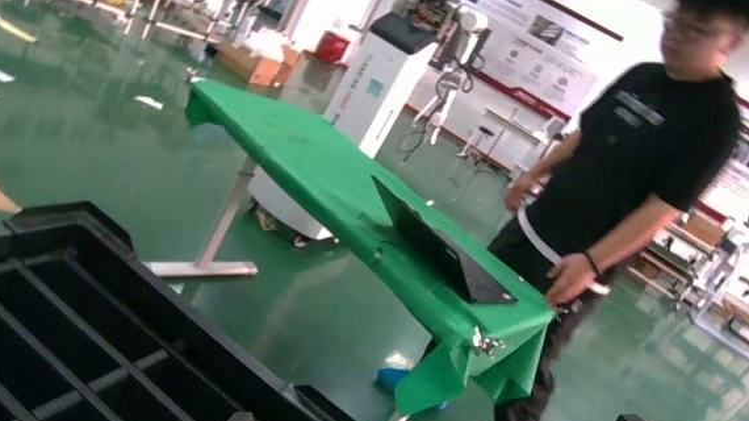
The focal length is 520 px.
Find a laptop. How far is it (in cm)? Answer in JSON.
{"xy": [452, 262], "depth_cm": 106.9}
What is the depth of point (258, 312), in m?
1.925
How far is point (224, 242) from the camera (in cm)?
222.9
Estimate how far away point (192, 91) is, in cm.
156.0
